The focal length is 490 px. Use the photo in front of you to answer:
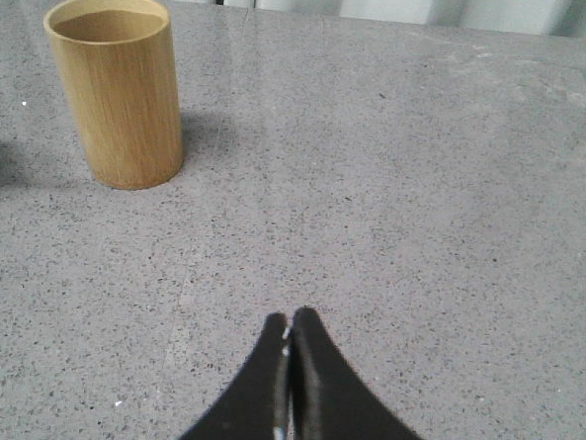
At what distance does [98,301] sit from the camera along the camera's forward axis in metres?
0.328

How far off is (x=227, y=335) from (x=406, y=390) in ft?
0.385

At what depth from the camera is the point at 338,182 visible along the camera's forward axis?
431 millimetres

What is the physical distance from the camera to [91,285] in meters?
0.336

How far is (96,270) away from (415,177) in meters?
0.280

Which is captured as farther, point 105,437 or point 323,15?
point 323,15

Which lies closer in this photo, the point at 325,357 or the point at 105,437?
the point at 325,357

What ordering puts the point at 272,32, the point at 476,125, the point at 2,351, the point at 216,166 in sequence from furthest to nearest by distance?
the point at 272,32 → the point at 476,125 → the point at 216,166 → the point at 2,351

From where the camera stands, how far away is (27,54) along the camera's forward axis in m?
0.531

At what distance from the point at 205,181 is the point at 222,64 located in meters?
0.198

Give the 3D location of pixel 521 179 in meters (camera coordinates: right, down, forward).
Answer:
(0.211, -0.038, 0.455)

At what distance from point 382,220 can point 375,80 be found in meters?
0.222

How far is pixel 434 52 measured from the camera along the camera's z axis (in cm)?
61.3

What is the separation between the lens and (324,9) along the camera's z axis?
2.247ft

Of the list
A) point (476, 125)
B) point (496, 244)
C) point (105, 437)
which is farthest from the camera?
point (476, 125)

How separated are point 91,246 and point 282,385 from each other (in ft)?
1.025

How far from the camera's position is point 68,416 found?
0.276m

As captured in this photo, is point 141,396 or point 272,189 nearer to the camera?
point 141,396

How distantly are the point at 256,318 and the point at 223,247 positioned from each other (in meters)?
0.067

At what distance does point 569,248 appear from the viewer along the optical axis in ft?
1.306

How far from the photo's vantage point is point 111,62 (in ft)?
1.039

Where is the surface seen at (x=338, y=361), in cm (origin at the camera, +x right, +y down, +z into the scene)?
(0.8, 2.6, 8.9)

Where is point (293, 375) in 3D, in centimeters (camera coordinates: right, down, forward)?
(0.0, 3.0, 9.3)
